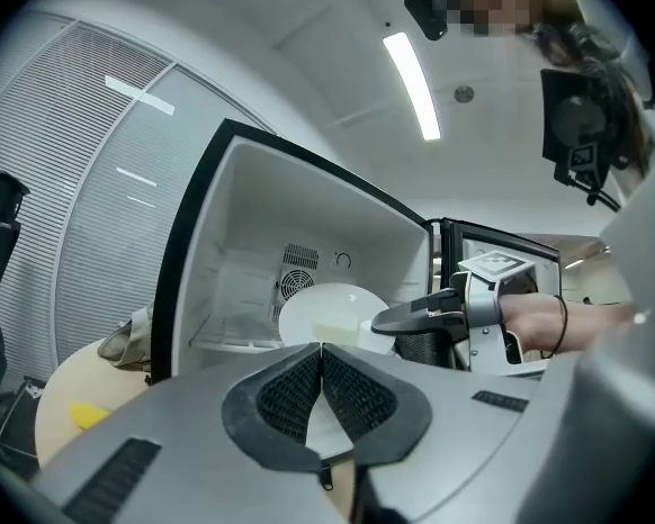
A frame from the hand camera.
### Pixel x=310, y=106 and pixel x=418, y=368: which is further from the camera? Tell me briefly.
I think pixel x=310, y=106.

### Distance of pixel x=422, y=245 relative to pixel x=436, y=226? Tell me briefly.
Close to 5.2 cm.

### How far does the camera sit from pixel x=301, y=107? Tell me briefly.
About 159.2 cm.

